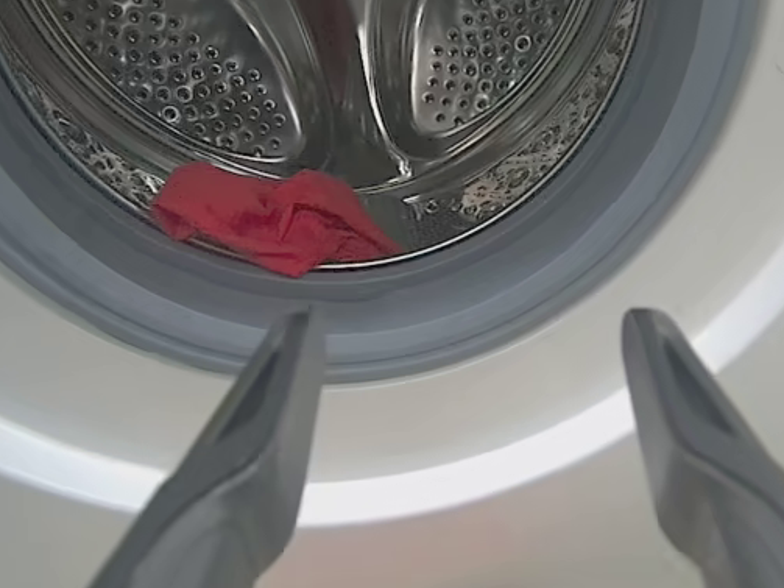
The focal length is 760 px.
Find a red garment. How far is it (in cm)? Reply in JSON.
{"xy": [295, 225], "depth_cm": 38.1}
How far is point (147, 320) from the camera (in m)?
0.301
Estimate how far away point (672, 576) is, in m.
0.430
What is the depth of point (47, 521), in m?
0.318
